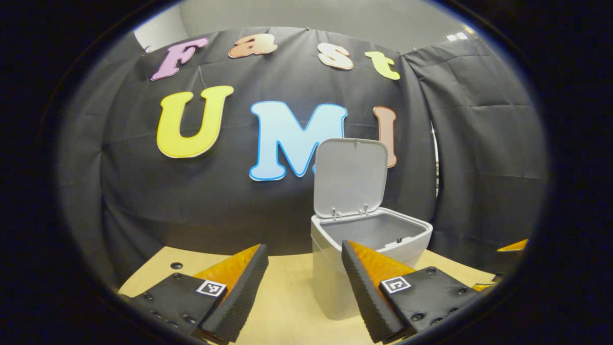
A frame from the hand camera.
Estimate the real-world distance between the point at x=282, y=116 and the point at x=203, y=104.
=> 13.5 in
From this vantage point, how far off is the point at x=276, y=117?
=> 23.4 in
Which is at less depth: the point at x=426, y=244 or the point at x=286, y=262?
=> the point at x=426, y=244
Estimate the camera's range to the point at x=203, y=104.
=> 20.5 in
The point at x=282, y=116 is how far from the camera?
=> 23.7 in
